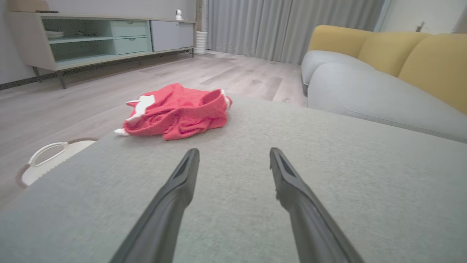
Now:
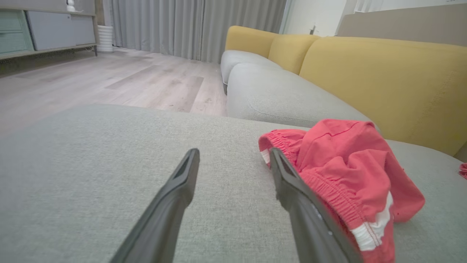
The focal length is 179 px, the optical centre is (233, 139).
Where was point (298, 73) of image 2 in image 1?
[397, 75]
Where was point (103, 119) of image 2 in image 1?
hidden
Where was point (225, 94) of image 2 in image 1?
[305, 94]
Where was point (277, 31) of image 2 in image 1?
[372, 29]
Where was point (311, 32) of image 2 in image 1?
[417, 29]
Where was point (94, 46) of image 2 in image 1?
[191, 49]
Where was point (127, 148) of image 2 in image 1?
[248, 120]
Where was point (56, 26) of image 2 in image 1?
[168, 33]
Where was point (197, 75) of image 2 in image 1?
[276, 75]
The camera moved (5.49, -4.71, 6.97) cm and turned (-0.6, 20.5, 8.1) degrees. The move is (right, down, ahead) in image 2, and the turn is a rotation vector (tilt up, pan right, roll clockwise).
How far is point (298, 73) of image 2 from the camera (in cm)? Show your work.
Same point in image 1: (397, 75)
Lens distortion: too large to triangulate
Depth ≈ 163.5 cm
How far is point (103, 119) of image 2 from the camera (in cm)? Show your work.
Same point in image 1: hidden, so can't triangulate
Depth ≈ 32.0 cm
